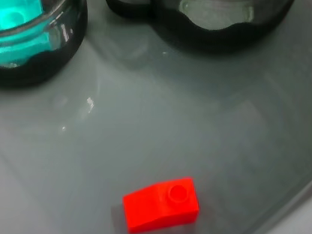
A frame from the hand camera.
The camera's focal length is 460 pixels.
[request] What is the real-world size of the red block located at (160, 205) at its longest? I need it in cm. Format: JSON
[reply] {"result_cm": 3.3}
